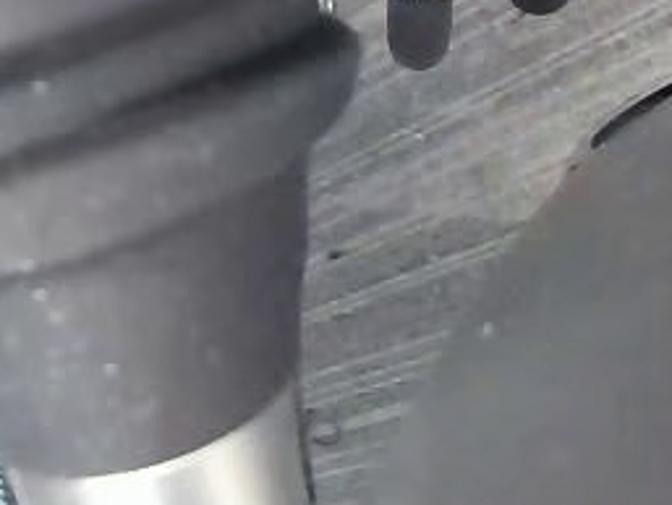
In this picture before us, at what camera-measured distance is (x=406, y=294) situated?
2.254 feet

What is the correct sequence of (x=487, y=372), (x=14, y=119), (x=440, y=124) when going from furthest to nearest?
(x=440, y=124) > (x=487, y=372) > (x=14, y=119)

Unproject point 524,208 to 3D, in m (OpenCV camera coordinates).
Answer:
(0.141, -0.035, 0.628)

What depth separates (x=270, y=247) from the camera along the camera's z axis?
6.1 cm

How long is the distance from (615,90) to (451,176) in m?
0.131

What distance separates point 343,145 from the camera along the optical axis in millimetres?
665

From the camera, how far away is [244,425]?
65 mm

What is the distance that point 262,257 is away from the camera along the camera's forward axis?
0.060 meters

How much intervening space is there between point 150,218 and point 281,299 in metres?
0.016

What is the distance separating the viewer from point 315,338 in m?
0.737

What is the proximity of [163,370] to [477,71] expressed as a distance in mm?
582

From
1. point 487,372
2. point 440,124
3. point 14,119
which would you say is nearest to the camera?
point 14,119

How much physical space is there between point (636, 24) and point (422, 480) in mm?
546

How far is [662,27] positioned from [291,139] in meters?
0.562

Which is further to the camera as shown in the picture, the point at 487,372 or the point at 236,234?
the point at 487,372

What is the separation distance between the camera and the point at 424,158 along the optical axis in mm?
645

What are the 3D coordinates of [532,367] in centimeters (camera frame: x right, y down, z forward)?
(2.1, 1.2, 9.1)

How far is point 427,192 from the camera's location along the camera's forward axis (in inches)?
25.73

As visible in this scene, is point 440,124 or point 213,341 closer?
point 213,341

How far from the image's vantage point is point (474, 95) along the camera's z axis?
0.616 metres

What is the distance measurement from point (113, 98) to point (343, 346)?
68.4cm

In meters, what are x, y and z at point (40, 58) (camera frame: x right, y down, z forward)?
(-0.018, -0.012, 0.045)

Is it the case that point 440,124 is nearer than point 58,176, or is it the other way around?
point 58,176
